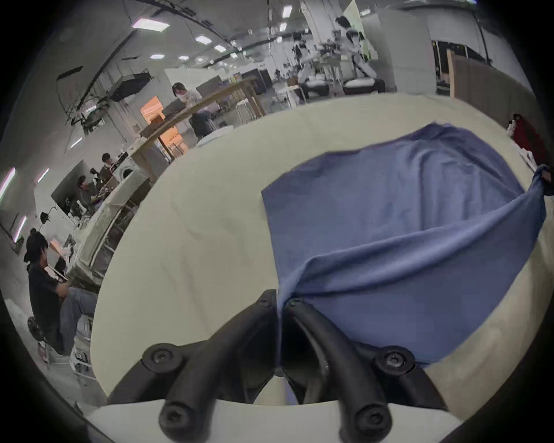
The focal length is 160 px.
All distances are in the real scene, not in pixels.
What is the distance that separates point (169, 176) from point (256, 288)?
0.759m

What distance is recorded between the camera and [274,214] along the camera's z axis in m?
0.250

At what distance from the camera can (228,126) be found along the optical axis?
100.9 centimetres

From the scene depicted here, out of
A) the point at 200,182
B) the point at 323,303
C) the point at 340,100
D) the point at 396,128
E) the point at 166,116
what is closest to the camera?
the point at 323,303

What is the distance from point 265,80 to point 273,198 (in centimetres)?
741.6

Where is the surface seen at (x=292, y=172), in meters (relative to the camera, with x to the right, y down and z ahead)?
(0.027, -0.088, 0.283)

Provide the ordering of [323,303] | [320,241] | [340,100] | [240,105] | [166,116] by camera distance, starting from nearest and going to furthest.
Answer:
[323,303], [320,241], [340,100], [166,116], [240,105]

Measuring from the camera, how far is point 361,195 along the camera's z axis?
8.40 inches

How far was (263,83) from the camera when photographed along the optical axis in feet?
16.747

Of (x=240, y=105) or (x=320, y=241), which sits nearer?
(x=320, y=241)

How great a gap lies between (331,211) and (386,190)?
9.0 cm

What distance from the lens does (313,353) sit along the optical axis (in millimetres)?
63

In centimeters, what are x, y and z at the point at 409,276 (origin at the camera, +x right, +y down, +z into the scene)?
(13.0, 5.4, 12.1)

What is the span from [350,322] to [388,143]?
343 mm

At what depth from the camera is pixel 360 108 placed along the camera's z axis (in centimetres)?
46.9

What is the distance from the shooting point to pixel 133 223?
0.509 meters

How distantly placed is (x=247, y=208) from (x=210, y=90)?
182.7 cm

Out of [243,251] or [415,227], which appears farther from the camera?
[243,251]

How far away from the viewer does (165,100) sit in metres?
4.034

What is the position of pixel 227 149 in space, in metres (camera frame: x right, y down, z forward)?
(-0.186, -0.271, 0.561)

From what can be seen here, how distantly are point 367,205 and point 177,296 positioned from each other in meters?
0.315

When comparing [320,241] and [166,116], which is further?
[166,116]

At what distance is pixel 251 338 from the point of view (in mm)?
66
